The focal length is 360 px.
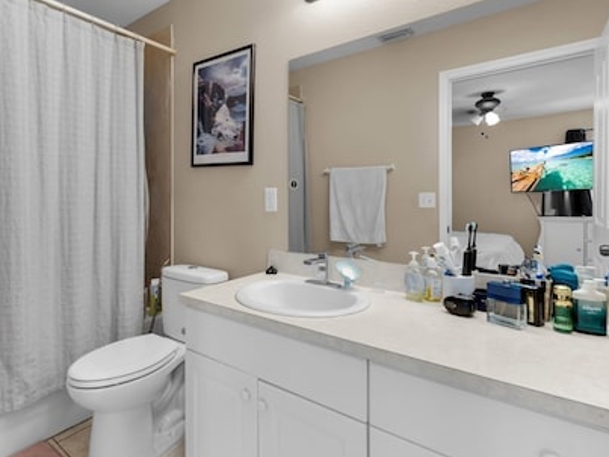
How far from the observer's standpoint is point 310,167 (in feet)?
5.23

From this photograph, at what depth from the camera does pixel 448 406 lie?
2.73 feet

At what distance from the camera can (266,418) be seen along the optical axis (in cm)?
109

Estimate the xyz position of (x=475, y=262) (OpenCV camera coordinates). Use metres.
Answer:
(0.54, 0.10, 1.29)

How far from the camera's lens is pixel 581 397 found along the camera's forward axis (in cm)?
73

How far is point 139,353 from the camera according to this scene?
1.55m

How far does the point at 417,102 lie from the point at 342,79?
329mm

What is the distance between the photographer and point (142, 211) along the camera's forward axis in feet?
6.38

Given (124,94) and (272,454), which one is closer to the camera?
(272,454)

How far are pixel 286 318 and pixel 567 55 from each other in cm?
112

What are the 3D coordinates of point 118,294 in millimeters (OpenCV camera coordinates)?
(-1003, 349, 1838)

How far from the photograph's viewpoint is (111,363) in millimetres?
1437

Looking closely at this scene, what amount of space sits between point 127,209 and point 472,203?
63.5 inches

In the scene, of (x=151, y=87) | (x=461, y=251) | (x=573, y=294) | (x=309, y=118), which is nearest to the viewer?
(x=573, y=294)

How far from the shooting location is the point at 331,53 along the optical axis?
58.7 inches

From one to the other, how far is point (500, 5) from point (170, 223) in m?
1.87

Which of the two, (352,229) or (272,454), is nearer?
(272,454)

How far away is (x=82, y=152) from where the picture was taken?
5.34ft

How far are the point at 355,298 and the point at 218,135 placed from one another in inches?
44.2

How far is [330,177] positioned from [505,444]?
3.37ft

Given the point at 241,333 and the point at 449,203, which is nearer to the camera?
the point at 241,333

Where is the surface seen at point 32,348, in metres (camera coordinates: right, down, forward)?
(-1.21, 0.53, 1.49)

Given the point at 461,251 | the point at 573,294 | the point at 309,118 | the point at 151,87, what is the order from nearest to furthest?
the point at 573,294, the point at 461,251, the point at 309,118, the point at 151,87
